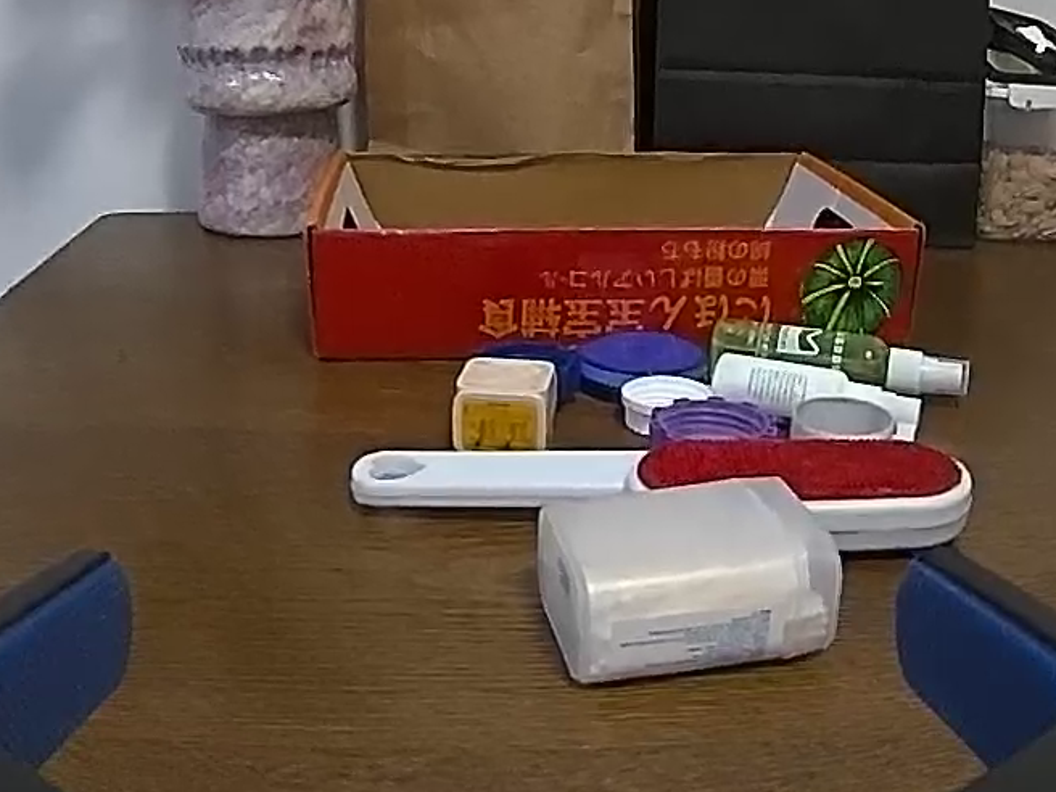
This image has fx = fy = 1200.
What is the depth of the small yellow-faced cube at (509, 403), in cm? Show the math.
Real size ≈ 4.2 cm
Endpoints: (454, 403), (554, 403)
Apparent size = 554 − 454 = 100 px
Distance from the camera = focal length × real size / apparent size = 1200 × 4.2 / 100 = 50.4 cm
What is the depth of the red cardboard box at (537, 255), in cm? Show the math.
Real size ≈ 32.9 cm
Endpoints: (308, 255), (919, 255)
Apparent size = 919 − 308 = 611 px
Distance from the camera = focal length × real size / apparent size = 1200 × 32.9 / 611 = 64.6 cm
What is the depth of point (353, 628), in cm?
38.5
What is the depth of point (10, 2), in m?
0.942
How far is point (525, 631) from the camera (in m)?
0.386
